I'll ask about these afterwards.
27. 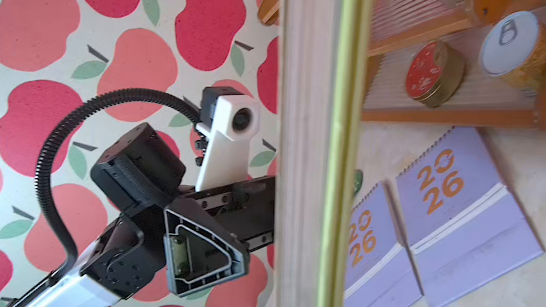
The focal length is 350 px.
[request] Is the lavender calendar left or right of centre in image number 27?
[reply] right
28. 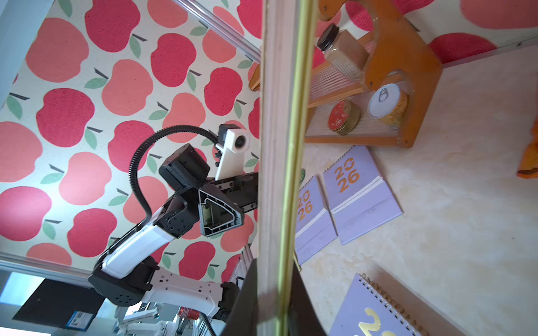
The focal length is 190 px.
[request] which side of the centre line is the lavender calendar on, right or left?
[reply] right
